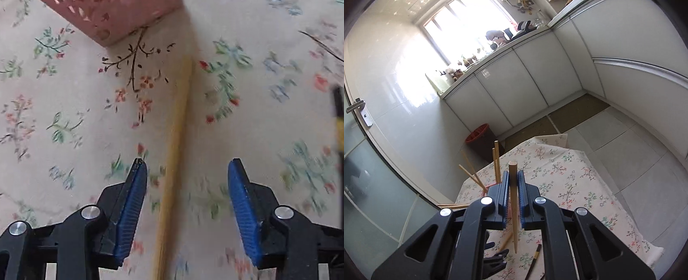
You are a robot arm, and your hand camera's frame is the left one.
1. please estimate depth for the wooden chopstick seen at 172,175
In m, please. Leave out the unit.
0.153
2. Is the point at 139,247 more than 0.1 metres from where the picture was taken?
yes
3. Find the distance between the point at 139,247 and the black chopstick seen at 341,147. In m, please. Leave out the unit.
0.145
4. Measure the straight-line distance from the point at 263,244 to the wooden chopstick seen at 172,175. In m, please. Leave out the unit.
0.087
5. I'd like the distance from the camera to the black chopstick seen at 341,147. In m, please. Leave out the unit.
0.129
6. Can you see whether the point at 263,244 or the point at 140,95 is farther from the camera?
point at 140,95
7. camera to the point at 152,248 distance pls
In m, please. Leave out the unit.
0.154
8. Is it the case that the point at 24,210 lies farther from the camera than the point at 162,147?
yes
